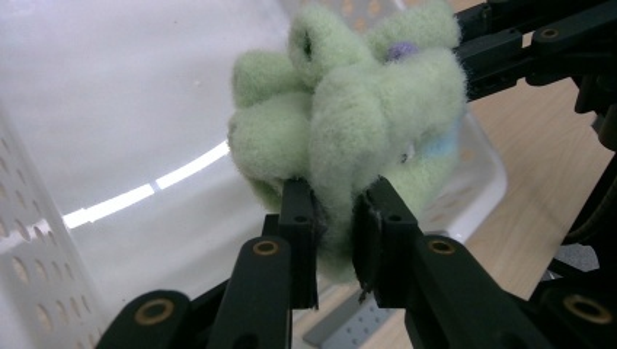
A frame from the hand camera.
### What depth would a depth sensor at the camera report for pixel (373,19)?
20.0 cm

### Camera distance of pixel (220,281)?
17.2 cm

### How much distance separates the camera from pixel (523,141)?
34.0 cm

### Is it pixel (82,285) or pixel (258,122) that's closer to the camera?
pixel (258,122)

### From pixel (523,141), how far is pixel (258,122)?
35.5 cm

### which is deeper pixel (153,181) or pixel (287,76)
pixel (153,181)

